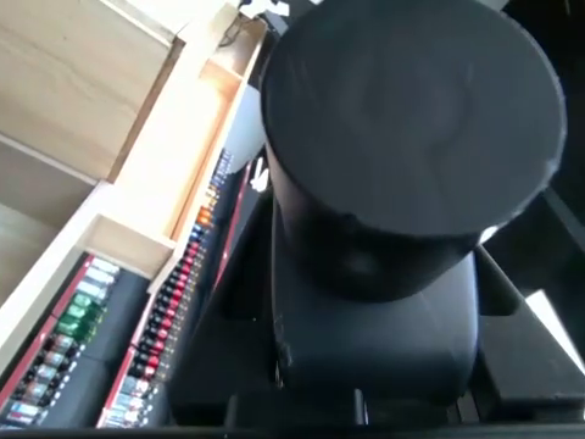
Which of the spot at (20, 304) or the spot at (141, 126) is the shorter distance from the camera?
the spot at (20, 304)
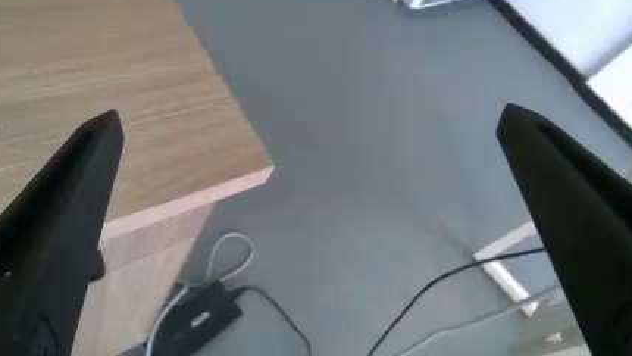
Which of the spot at (11, 347) or the spot at (218, 277) is the shorter distance from the camera?
the spot at (11, 347)
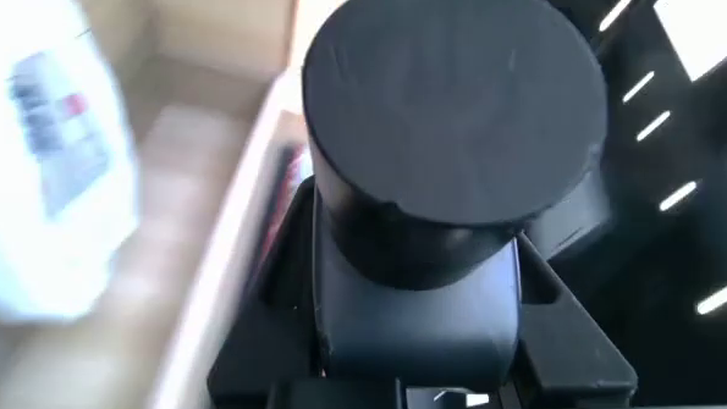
Which of the spot at (177, 376) or the spot at (99, 310) is the shorter distance from the camera?
the spot at (177, 376)
